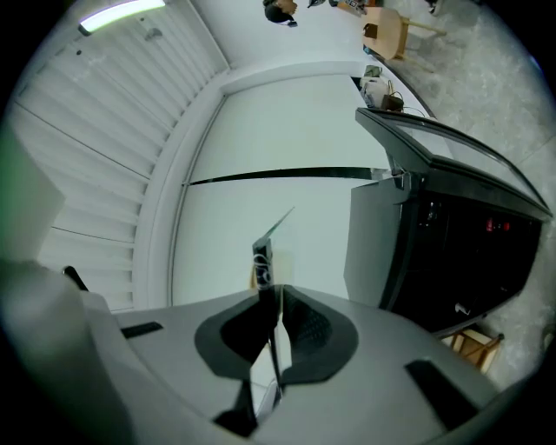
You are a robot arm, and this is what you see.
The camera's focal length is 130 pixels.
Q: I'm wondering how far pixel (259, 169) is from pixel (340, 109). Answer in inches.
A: Approximately 41.6 inches.
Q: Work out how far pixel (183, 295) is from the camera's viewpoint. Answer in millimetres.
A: Approximately 1053 millimetres.
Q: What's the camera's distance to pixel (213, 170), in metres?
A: Approximately 1.249 metres.
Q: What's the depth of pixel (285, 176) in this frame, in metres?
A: Approximately 1.021 metres.
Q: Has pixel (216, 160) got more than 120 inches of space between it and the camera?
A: Nope.
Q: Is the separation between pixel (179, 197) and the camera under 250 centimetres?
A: Yep.
